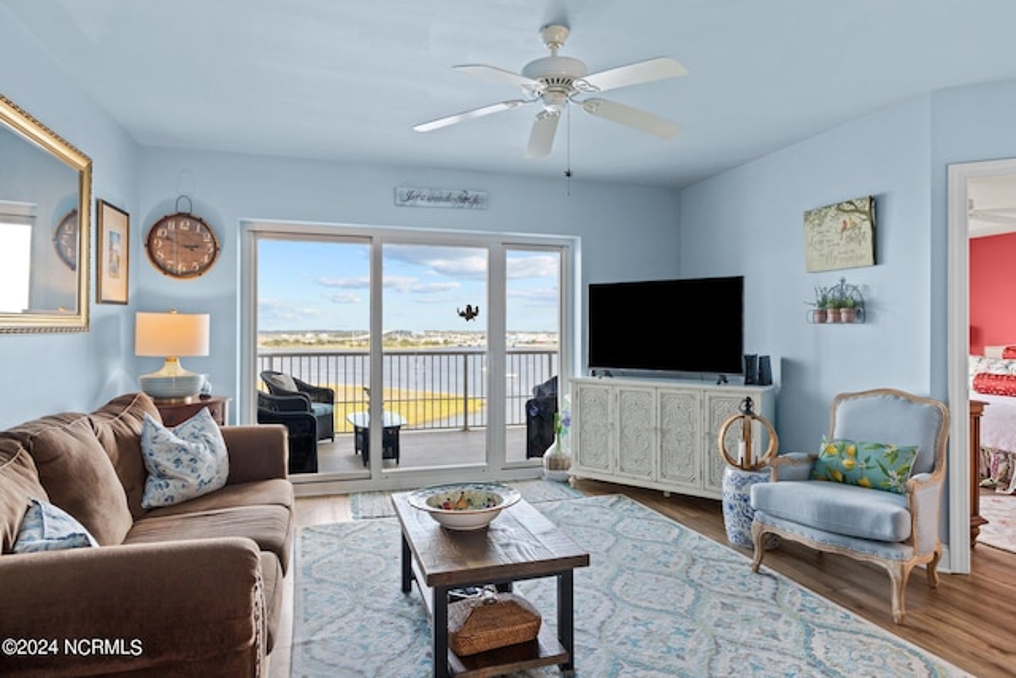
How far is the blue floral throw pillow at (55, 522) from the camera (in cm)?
162.9
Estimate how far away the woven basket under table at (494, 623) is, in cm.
214.5
